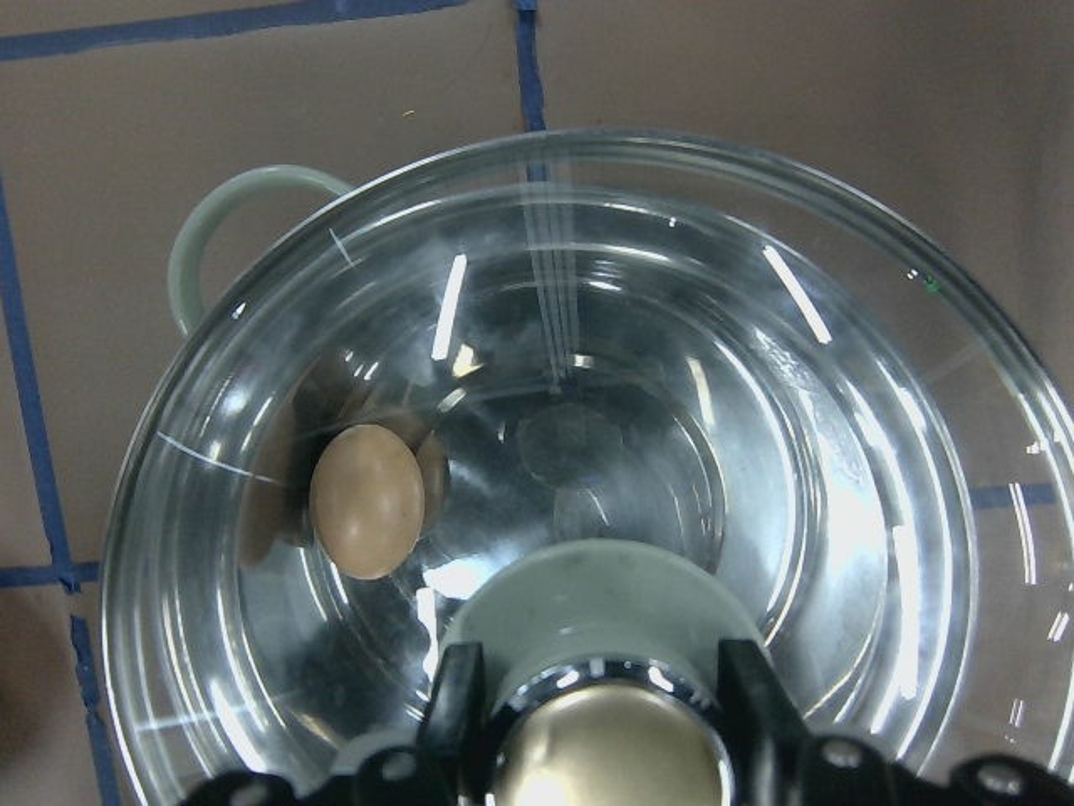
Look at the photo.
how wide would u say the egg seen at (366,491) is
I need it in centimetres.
4.0 cm

